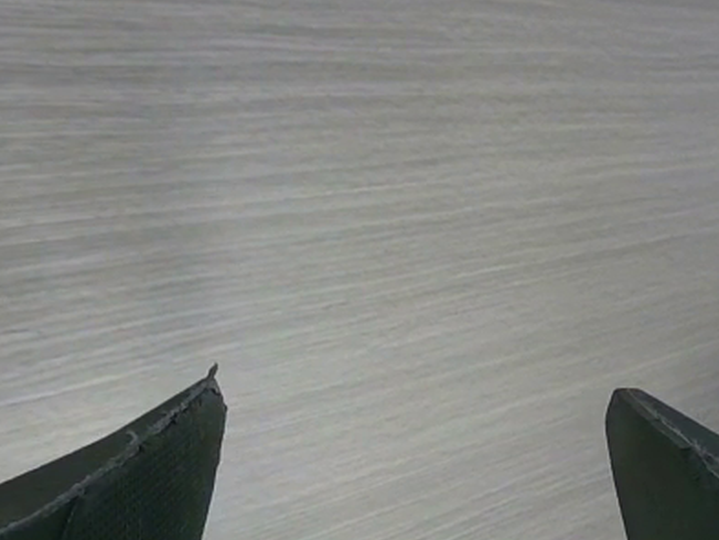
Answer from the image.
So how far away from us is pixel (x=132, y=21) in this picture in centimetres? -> 30.6 cm
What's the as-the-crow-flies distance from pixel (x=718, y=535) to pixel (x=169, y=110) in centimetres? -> 28.0 cm
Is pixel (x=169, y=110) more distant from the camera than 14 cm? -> yep
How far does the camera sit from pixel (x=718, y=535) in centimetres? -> 8.5 cm
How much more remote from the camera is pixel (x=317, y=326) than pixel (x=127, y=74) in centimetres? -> 4.8 cm
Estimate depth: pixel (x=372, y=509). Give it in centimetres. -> 37.8 cm
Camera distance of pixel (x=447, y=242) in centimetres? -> 38.6 cm
